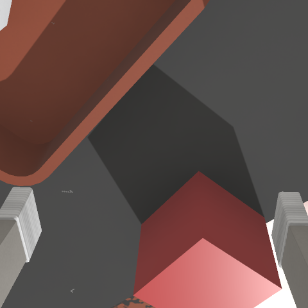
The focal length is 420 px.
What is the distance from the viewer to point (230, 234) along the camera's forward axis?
0.203 meters

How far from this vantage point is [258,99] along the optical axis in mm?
202

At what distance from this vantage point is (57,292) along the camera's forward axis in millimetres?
288

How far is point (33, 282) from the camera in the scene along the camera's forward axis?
11.16 inches

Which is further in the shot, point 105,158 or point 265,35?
point 105,158

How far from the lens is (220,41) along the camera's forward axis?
188mm

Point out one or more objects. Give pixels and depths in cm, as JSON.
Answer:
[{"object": "cube", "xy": [205, 251], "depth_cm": 18.9}]

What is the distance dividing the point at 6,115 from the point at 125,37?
0.073 m

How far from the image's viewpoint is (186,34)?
0.187m

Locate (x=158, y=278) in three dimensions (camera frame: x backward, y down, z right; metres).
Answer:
(-0.200, 0.059, 0.002)

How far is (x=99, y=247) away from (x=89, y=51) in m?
0.126

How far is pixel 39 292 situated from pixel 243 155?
0.171m

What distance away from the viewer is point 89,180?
0.770 feet

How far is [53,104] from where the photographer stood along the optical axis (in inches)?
8.14

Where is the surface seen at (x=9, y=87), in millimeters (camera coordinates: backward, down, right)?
(-203, -32, -68)

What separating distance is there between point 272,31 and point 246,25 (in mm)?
12
